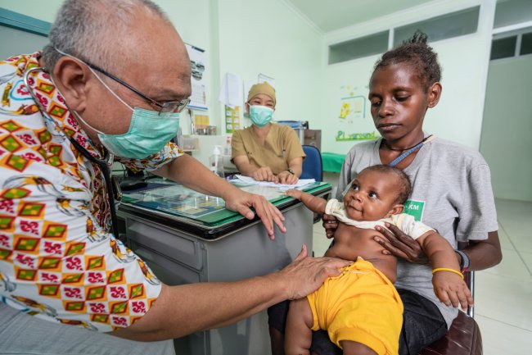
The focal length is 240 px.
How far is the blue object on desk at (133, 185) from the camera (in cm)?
127.7
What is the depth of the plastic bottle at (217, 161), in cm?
238.7
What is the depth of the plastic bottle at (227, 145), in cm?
285.9
